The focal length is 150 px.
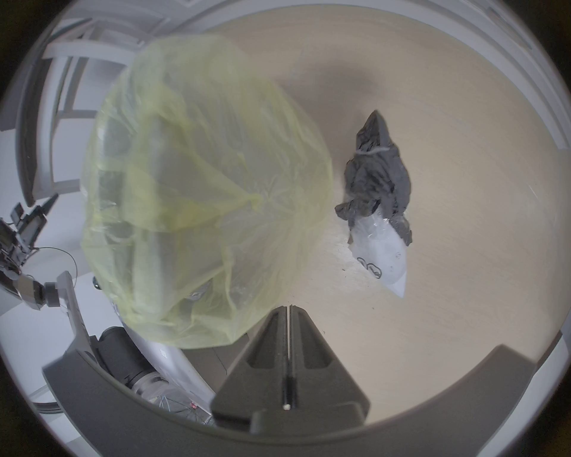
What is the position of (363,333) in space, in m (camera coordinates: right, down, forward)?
(0.174, 0.234, 0.281)

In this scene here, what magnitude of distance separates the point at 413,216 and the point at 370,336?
27.3 centimetres

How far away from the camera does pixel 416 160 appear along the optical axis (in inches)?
7.28

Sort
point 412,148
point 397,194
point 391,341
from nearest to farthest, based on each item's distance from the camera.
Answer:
point 397,194 < point 412,148 < point 391,341

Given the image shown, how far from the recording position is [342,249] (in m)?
0.264

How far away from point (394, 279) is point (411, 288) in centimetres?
12.5

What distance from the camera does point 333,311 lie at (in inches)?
11.63

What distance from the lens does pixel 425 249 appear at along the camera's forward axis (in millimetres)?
206

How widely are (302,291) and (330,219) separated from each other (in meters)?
0.162

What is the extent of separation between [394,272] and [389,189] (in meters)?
0.105

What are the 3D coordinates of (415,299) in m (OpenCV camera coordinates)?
(0.252, 0.136, 0.226)

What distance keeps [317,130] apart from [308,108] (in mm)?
48

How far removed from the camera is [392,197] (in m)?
0.132

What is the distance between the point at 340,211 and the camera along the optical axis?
0.240 meters

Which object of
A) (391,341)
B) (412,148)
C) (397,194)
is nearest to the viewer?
(397,194)

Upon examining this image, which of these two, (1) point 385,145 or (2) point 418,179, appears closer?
(1) point 385,145

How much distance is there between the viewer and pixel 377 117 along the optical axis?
0.129 metres

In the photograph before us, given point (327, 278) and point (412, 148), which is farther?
point (327, 278)

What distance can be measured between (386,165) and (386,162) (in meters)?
0.011

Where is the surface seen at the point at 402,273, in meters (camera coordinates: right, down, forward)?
(0.149, 0.056, 0.162)

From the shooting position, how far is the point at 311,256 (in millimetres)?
288

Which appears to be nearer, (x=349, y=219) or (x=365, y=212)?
(x=365, y=212)

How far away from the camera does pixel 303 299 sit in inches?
12.40
